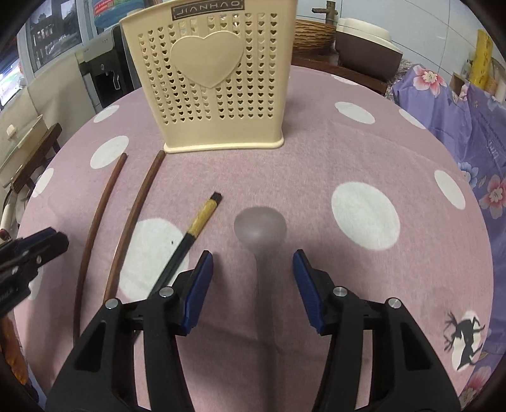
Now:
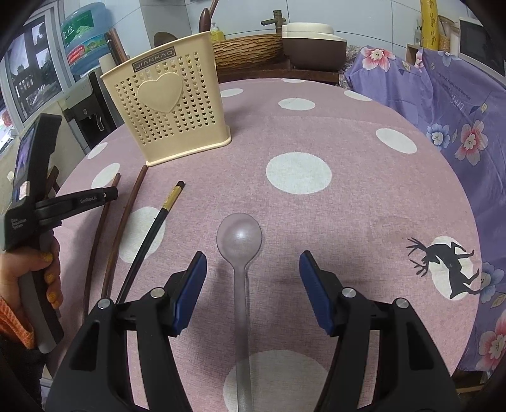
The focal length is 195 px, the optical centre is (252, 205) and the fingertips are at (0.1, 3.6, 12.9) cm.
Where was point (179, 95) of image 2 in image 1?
[233, 67]
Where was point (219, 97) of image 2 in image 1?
[286, 84]
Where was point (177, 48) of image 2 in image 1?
[247, 1]
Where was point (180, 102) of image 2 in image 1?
[232, 77]
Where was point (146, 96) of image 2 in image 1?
[183, 58]
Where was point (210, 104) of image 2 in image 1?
[273, 90]
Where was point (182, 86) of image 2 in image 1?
[241, 56]
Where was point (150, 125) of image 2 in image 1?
[179, 100]
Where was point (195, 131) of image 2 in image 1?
[242, 122]
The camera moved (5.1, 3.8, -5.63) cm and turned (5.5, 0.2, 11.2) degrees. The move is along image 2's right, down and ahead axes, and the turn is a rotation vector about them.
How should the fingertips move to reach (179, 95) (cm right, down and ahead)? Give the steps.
Match in image 1: (233, 67)
Lens distortion: too large to triangulate
Depth by eye ≈ 19.0 cm
Right of the camera ≈ -8.6 cm
Down from the camera ≈ -12.8 cm
From the fingertips = (right, down, depth) - fingertips = (-8.6, -12.8, 19.0) - (0.1, 3.6, 12.9) = (-8.7, -16.4, 6.1) cm
Would the fingertips close on that exact spot? no
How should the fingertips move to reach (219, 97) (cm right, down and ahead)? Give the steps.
Match in image 1: (286, 84)
Lens distortion: too large to triangulate
Depth by eye ≈ 21.1 cm
Right of the camera ≈ -4.1 cm
Down from the camera ≈ -13.2 cm
From the fingertips = (right, down, depth) - fingertips = (-4.1, -13.2, 21.1) - (0.1, 3.6, 12.9) = (-4.2, -16.8, 8.2) cm
Would the fingertips close on that exact spot? no
